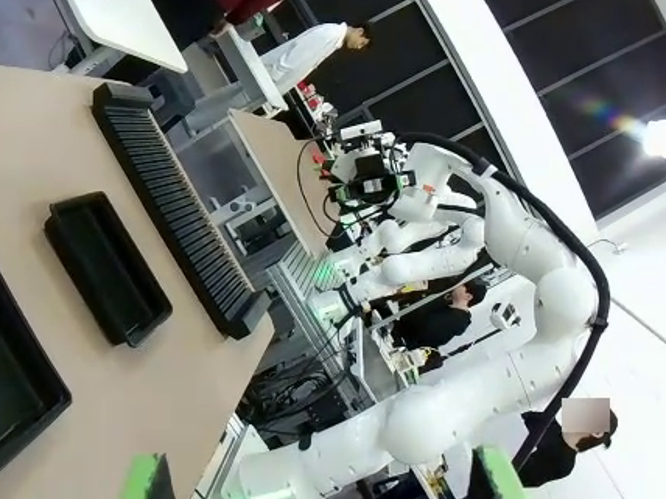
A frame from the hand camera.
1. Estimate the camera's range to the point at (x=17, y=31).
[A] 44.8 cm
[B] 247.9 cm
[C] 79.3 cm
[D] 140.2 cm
B
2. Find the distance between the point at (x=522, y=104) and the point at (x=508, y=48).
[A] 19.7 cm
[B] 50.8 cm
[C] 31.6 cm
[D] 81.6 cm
B
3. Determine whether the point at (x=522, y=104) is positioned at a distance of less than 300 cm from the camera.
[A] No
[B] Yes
A
